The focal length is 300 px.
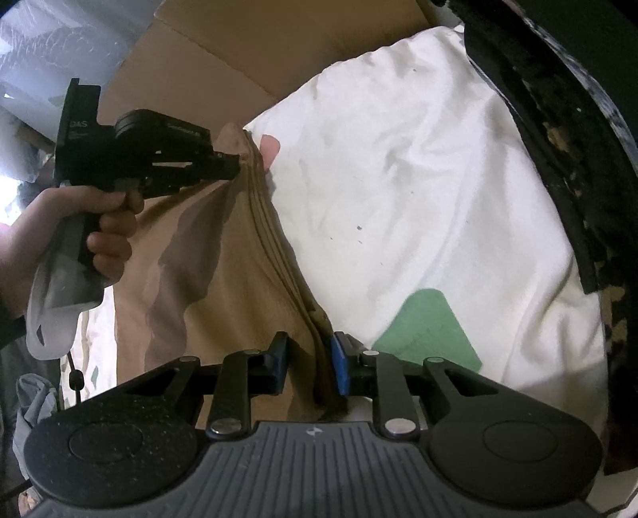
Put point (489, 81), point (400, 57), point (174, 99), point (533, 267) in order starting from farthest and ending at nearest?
point (174, 99) → point (400, 57) → point (489, 81) → point (533, 267)

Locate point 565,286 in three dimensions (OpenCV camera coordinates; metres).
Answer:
(0.119, 0.006, 0.108)

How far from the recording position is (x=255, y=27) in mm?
236

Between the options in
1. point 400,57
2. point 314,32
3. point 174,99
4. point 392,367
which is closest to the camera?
point 392,367

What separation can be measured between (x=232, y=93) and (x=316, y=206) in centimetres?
26.9

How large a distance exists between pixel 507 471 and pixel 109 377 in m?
0.470

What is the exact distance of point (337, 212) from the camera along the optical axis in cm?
19.3

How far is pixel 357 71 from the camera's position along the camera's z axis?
0.233 metres

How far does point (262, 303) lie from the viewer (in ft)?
0.582

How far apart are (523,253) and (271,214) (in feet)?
0.543

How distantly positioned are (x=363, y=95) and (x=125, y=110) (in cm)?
43.6

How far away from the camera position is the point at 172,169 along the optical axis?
0.633 feet

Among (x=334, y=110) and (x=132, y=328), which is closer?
(x=334, y=110)

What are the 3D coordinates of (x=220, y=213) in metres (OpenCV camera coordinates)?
(-0.084, -0.051, 0.239)

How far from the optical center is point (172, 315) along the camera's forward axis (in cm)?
23.2

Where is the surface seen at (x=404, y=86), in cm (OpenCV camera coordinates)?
(6.5, -14.5, 19.1)

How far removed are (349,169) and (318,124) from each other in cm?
7.7

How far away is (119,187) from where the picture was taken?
171 mm

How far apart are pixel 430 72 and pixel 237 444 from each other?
0.819ft

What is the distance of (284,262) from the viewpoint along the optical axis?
0.610 feet

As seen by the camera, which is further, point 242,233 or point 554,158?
point 242,233

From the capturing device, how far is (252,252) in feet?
0.650

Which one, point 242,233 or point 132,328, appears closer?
point 242,233
